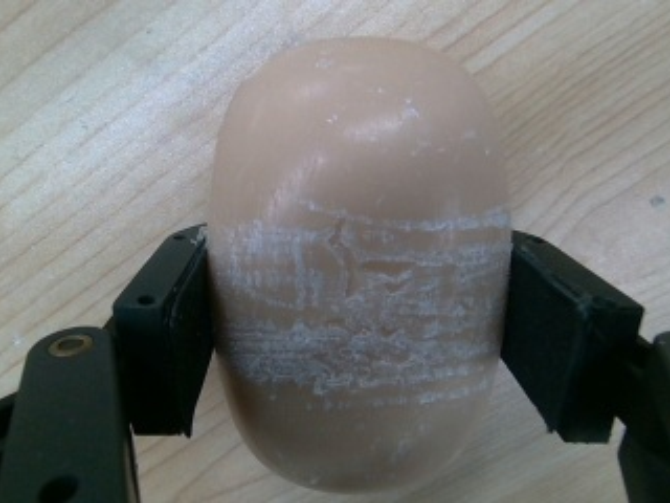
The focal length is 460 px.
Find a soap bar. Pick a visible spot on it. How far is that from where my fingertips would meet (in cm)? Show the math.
Where the fingertips would meet: pixel (346, 259), depth ≈ 11.2 cm
Soap bar: pixel (359, 214), depth ≈ 6.5 cm
Forward = object depth − fingertip depth = 6.5 − 11.2 = -4.7 cm
Right of the fingertips ≈ -0.2 cm
Down from the fingertips ≈ -0.7 cm
Distance = √(forward² + right² + down²) = √((-4.7)² + (-0.2)² + (-0.7)²) = 4.8 cm
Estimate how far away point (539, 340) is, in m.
0.071
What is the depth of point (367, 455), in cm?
7.6
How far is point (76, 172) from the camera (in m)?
0.105
